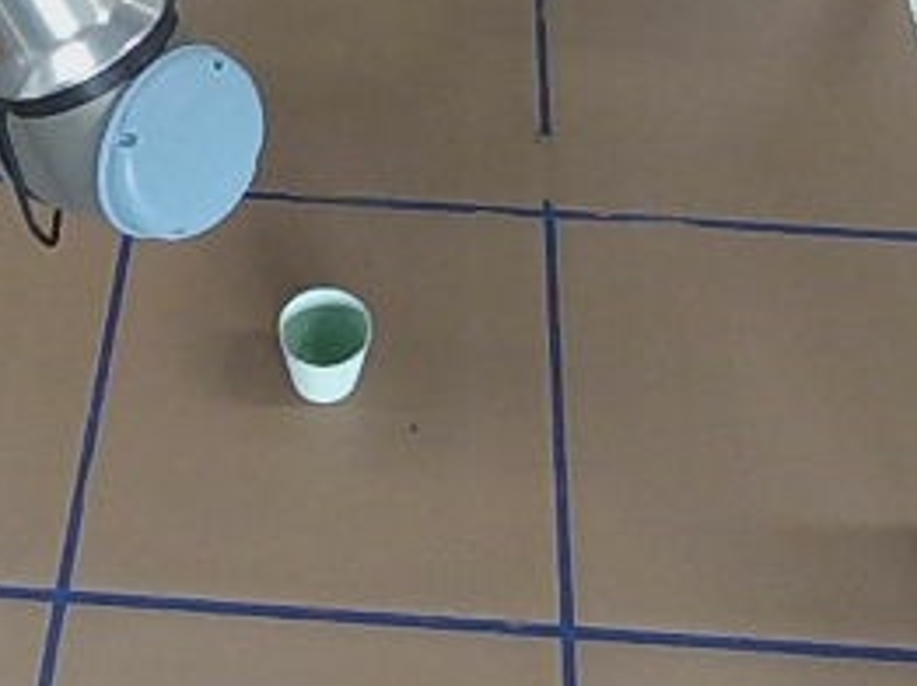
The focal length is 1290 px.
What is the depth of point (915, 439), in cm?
110.3
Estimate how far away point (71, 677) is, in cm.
98.8
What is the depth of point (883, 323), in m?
1.17
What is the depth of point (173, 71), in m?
0.73
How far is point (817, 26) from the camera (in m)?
1.39
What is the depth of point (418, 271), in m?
1.20
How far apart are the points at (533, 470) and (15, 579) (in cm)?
43.4
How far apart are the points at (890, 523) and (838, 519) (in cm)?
4.1
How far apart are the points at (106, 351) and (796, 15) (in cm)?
82.2
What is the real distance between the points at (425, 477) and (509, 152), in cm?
36.3
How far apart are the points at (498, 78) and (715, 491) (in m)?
0.48
